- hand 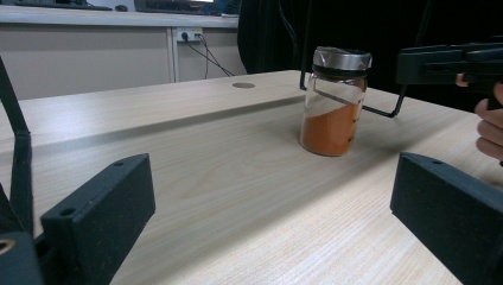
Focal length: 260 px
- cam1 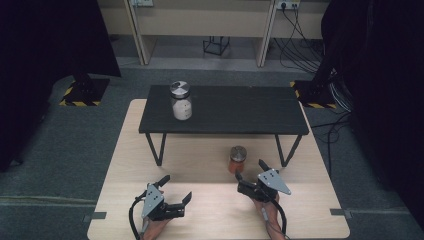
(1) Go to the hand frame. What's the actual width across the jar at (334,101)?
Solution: 0.056 metres
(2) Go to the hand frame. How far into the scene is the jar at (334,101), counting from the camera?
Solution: 0.253 metres
